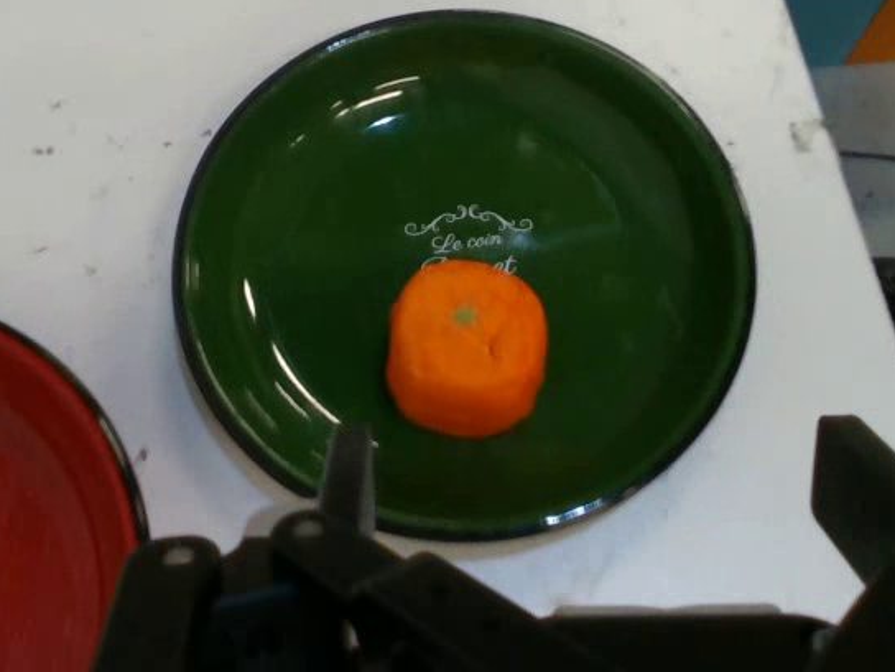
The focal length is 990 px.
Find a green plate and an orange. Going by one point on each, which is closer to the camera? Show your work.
Green plate: pixel (619, 160), depth ~ 43.0 cm
Orange: pixel (468, 350), depth ~ 35.4 cm
Comparison: 35.4 < 43.0
Closer: orange
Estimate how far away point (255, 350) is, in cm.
39.8
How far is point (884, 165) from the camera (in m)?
1.150
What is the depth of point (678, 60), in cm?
45.9
